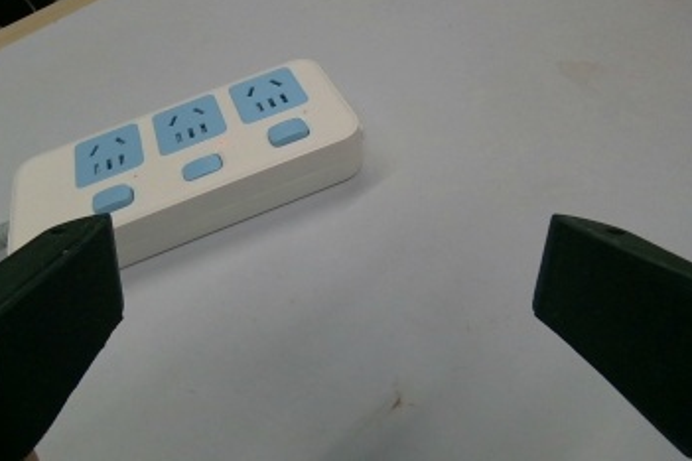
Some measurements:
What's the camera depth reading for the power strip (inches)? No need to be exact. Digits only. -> 8
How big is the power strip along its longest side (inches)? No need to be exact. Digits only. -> 6
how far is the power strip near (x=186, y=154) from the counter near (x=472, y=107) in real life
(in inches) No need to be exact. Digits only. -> 6
